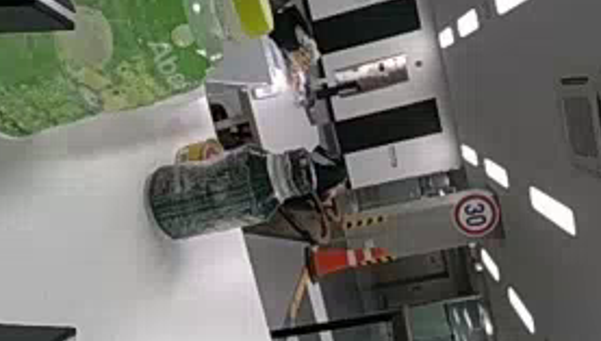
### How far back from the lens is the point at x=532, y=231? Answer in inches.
239.7 inches

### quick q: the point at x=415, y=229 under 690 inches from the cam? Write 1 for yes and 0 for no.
1

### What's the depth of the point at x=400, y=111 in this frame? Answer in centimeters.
916.8 centimeters

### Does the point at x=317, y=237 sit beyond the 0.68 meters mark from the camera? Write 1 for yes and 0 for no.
1

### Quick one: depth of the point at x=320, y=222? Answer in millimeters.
1771 millimeters

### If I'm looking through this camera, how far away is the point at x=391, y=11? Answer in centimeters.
871.9 centimeters

